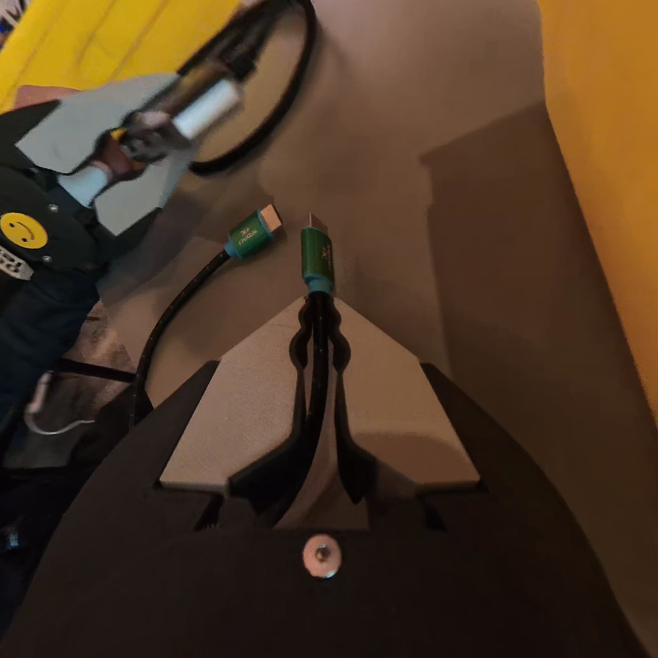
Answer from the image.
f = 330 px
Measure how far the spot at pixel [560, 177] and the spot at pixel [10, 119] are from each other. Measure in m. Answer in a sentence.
The real-world distance between the spot at pixel [560, 177] and the spot at pixel [10, 119] is approximately 0.283 m.
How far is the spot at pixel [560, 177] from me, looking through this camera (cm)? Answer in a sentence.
In camera coordinates, the spot at pixel [560, 177] has a depth of 14.0 cm.
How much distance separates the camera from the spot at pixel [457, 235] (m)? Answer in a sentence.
The spot at pixel [457, 235] lies at roughly 0.155 m from the camera.
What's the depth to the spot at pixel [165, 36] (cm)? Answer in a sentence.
Looking through the camera, the spot at pixel [165, 36] is about 31.3 cm away.
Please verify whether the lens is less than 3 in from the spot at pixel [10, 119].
no
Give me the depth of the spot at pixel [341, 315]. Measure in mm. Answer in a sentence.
The estimated depth of the spot at pixel [341, 315] from the camera is 119 mm.
